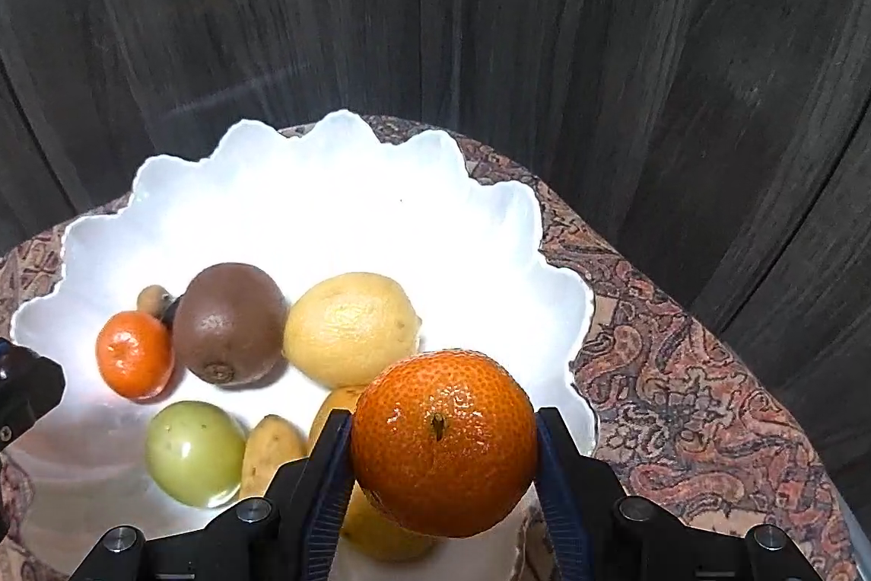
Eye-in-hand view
<question>Which side edge, right or left, could the patterned cloth at [695, 437] reach with the shorter sideways trip?</question>
<answer>right</answer>
<question>Which side of centre would the dark round fruit at [230, 317] appear on in a copy of this photo wrongly mirrored left-to-right twice, right or left?</question>
<answer>left</answer>
<question>Which side of the image centre is crowded by the dark round fruit at [230, 317], right or left?</question>
<answer>left</answer>
<question>In pixel coordinates where y counts downward from the top row, which of the mandarin at [446, 426] or the dark round fruit at [230, 317] has the smaller y value?</question>
<answer>the dark round fruit</answer>
